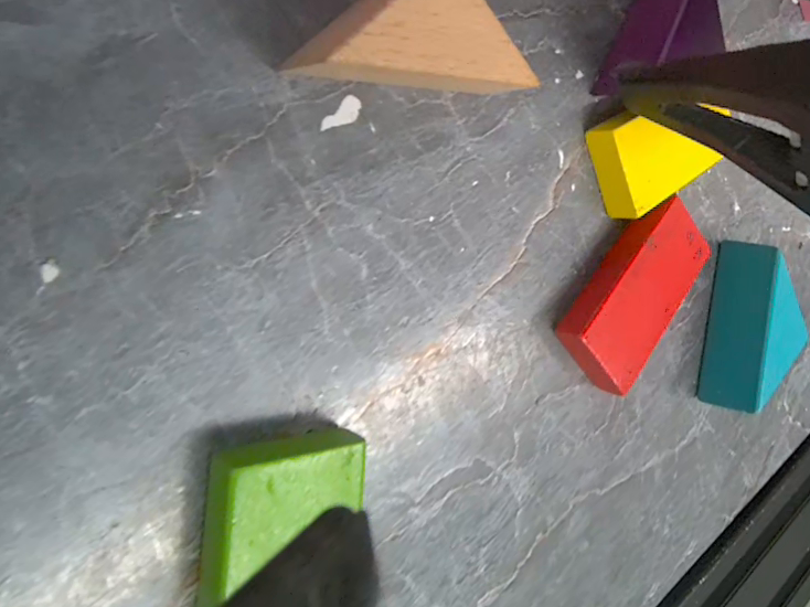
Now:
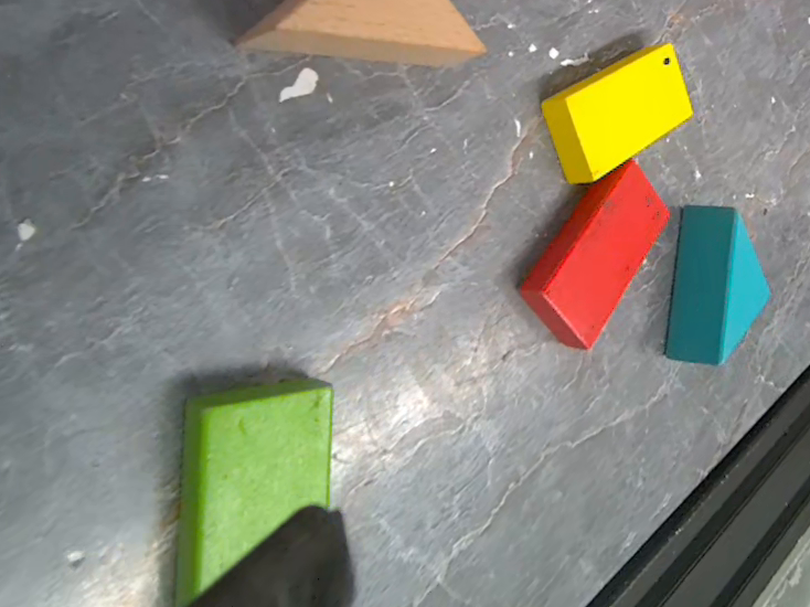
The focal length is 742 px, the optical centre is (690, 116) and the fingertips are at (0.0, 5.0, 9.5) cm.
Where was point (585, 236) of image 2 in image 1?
[626, 276]
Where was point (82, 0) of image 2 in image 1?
[118, 21]
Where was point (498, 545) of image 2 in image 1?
[523, 600]
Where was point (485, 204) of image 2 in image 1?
[524, 240]
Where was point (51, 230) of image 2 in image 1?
[76, 271]
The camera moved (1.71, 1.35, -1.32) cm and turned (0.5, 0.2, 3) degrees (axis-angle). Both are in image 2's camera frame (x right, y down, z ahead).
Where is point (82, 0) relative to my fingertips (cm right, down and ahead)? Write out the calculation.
Same point in image 1: (118, 21)
Lens distortion: small
Without the rotation = (118, 21) rotated by (-0.5, -0.2, -3) degrees = (110, 57)
Parallax in y = 57 − 0 = 57 px
Pixels from centre = 57 − 116 = -59 px
Depth = (focal length × move down − pixels from centre × move ahead) / parallax = (742 × 1.35 − (-59) × (-1.32)) / 57 = (1001.7 − 77.88) / 57 = 923.82 / 57 = 16.2 cm
Right of the camera = (x − centre x) × depth / focal length = (82 − 690) × 16.2 / 742 = -13.3 cm
Down from the camera = (y − centre y) × depth / focal length = (0 − 116) × 16.2 / 742 = -2.5 cm
From the fingertips = (right, down, depth) − fingertips = (-13.3, -2.5, 16.2) − (0.0, 5.0, 9.5) = (-13.3, -7.5, 6.7) cm
Between the fingers? no
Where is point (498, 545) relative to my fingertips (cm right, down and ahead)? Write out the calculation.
Same point in image 1: (523, 600)
Lens distortion: small
Without the rotation = (523, 600) rotated by (-0.5, -0.2, -3) degrees = (545, 618)
Parallax in y = 618 − 545 = 73 px
Pixels from centre = 618 − 116 = 502 px
Depth = (focal length × move down − pixels from centre × move ahead) / parallax = (742 × 1.35 − 502 × (-1.32)) / 73 = (1001.7 − (-662.64)) / 73 = 1664.34 / 73 = 22.8 cm
Right of the camera ≈ -5.9 cm
Down from the camera ≈ 12.4 cm
From the fingertips = (right, down, depth) − fingertips = (-5.9, 12.4, 22.8) − (0.0, 5.0, 9.5) = (-5.9, 7.4, 13.3) cm
Between the fingers? no
